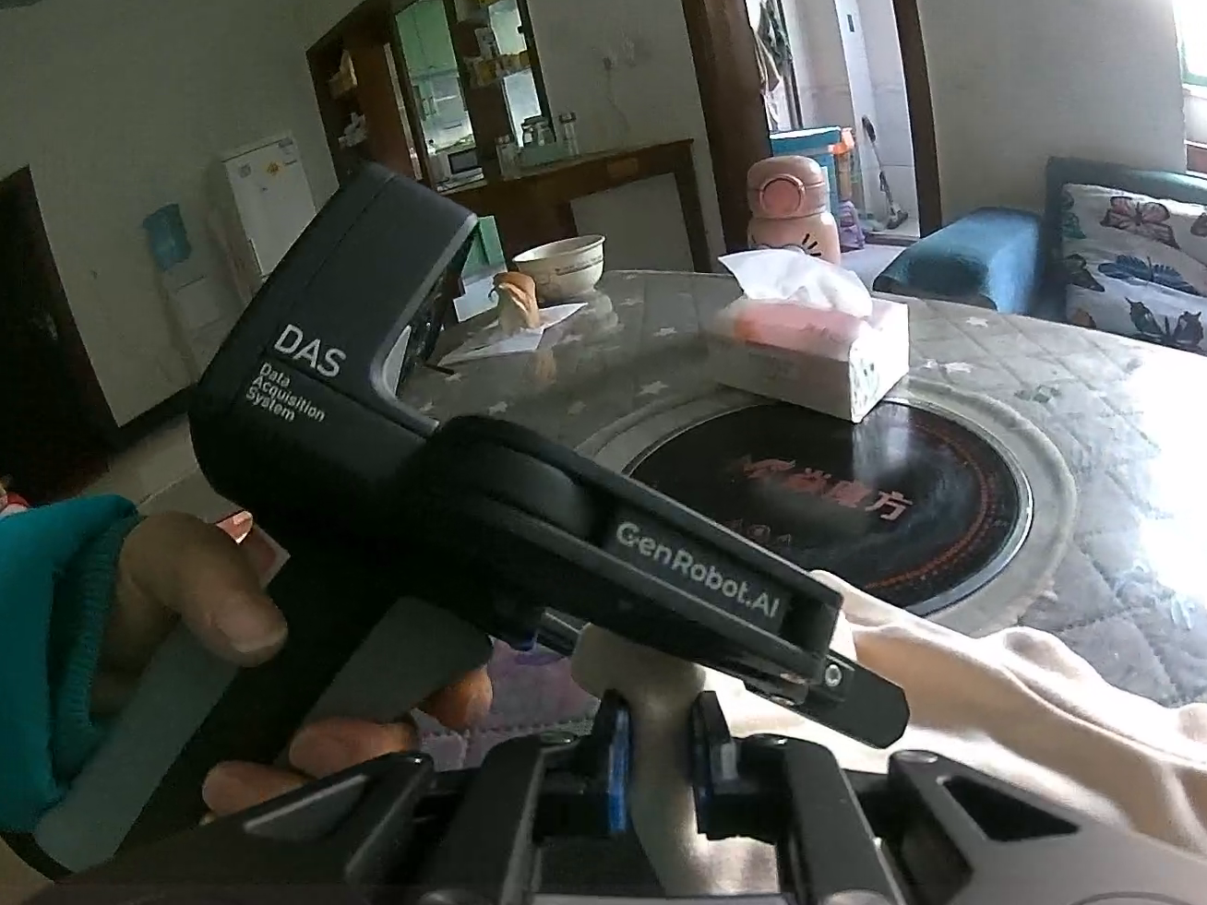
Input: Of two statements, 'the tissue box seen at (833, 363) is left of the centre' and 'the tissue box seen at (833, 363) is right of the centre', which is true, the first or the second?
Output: the second
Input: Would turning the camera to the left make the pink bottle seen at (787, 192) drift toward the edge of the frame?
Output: yes
